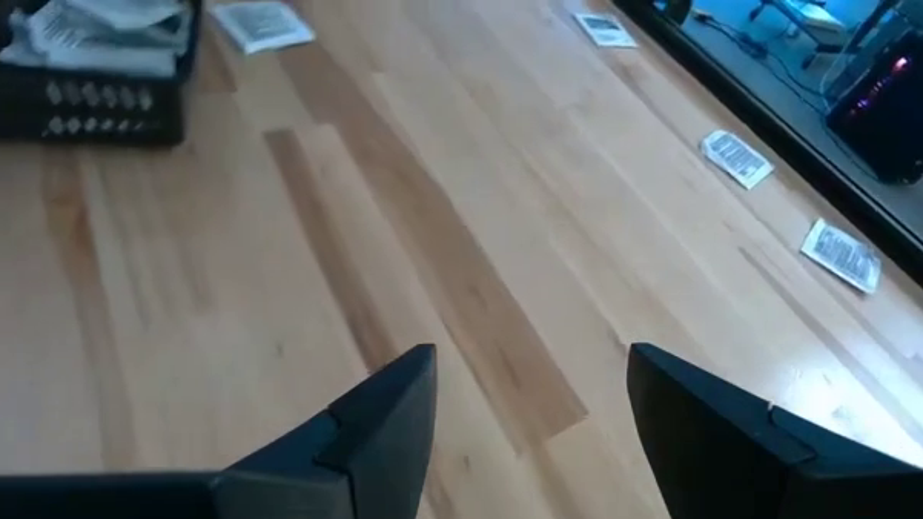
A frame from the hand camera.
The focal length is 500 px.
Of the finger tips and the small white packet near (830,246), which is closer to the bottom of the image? the finger tips
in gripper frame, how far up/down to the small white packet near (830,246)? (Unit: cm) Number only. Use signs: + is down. 5.6
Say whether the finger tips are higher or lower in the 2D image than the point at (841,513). higher
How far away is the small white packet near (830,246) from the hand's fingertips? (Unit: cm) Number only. 36.8
